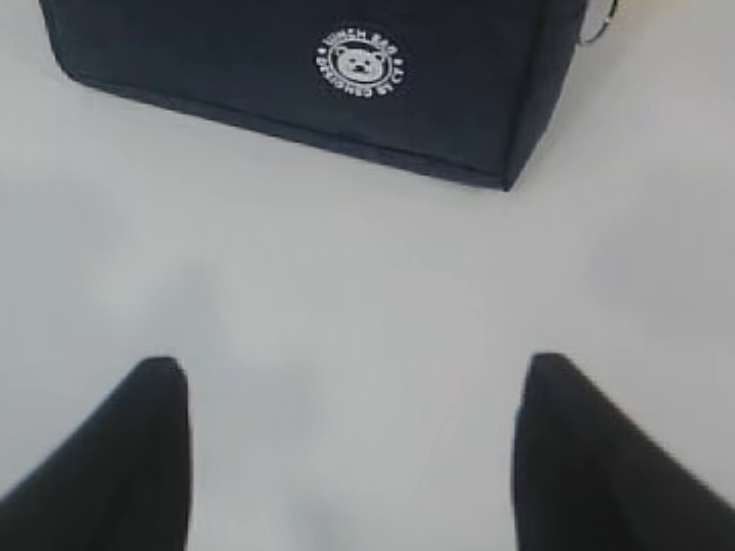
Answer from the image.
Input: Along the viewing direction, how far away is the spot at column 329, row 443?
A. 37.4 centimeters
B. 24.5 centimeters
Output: A
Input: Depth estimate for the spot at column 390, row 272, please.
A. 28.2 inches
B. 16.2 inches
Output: B
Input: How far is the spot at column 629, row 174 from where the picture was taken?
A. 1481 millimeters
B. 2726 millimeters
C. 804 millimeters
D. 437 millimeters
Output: D
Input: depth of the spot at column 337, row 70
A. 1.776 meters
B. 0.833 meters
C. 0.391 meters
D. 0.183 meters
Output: C
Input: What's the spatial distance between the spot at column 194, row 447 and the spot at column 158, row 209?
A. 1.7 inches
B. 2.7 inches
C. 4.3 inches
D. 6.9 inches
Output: C
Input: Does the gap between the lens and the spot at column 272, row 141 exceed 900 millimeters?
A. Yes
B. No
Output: B
